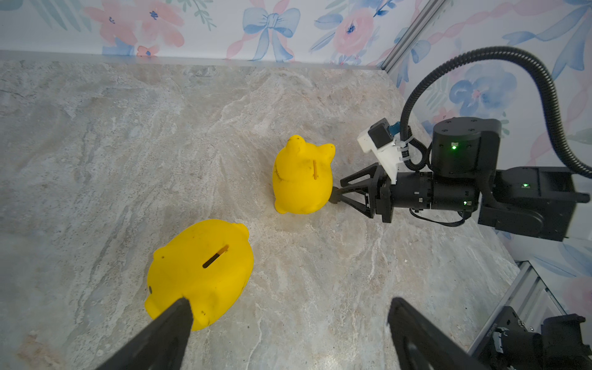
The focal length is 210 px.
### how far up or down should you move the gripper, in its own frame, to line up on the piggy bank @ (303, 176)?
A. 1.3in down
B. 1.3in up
A. 1.3in down

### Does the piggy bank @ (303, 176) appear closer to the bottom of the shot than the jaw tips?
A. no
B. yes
A. no

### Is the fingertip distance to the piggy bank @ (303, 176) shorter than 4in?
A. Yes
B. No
B. No

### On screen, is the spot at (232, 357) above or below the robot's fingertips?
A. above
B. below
B. below

